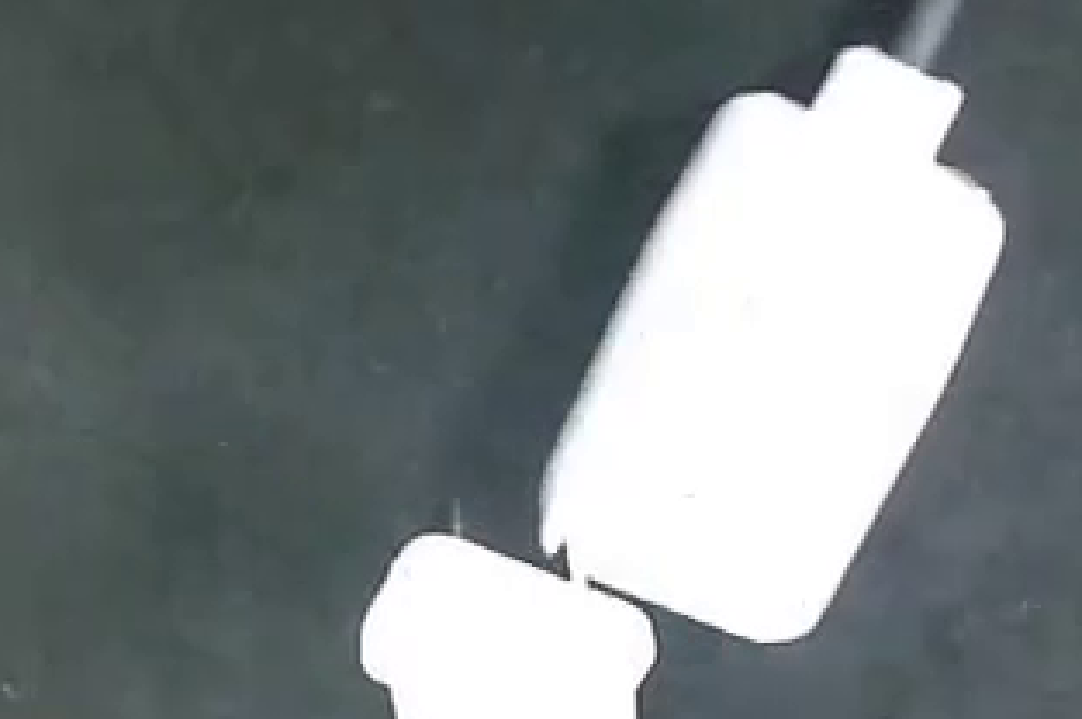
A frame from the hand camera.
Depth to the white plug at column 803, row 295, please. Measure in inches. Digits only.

5.9

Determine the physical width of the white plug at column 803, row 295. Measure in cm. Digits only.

3.2

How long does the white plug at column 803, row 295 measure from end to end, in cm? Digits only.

5.7

